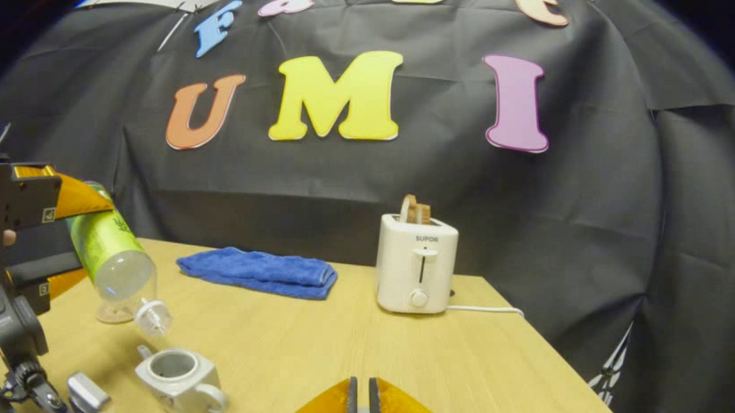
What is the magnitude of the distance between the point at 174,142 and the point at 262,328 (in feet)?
2.612

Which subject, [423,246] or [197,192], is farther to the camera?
[197,192]

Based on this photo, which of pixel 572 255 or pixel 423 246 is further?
pixel 572 255

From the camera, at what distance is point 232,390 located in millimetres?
206

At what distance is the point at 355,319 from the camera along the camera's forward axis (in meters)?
0.414

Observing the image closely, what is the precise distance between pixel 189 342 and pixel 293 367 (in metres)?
0.152

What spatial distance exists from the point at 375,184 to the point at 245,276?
376mm

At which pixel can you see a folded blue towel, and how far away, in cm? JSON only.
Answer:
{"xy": [258, 271], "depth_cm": 52.9}

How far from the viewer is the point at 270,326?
0.363 meters

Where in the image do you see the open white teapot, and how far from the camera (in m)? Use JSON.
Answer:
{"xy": [180, 383], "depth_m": 0.140}

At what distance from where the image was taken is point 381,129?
67.3 cm

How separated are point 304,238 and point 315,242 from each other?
3.4cm

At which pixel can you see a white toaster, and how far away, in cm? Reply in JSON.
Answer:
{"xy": [416, 262], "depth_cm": 44.1}

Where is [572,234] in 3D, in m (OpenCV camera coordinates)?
(0.511, 0.052, 0.573)

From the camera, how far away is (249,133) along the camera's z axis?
73.7cm

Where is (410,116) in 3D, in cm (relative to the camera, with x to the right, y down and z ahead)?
(10.2, -25.4, 65.8)

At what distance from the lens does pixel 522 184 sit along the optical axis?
1.989ft

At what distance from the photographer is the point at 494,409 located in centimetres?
19.6

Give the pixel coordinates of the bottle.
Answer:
(120, 262)

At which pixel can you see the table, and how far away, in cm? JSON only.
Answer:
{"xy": [347, 347], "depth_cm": 33.0}

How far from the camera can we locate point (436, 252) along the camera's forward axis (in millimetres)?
434
